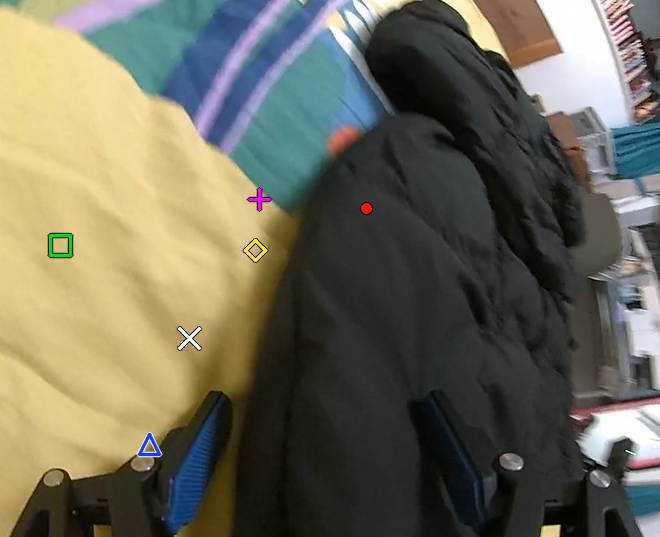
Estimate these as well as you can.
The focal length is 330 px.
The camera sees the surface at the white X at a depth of 110 mm.
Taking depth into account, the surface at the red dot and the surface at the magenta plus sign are 48 mm apart.
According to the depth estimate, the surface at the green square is 82 mm from the camera.
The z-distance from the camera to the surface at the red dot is 139 mm.
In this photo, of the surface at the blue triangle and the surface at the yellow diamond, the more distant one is the surface at the yellow diamond.
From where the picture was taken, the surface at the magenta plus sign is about 147 mm away.
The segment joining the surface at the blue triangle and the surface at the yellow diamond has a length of 87 mm.
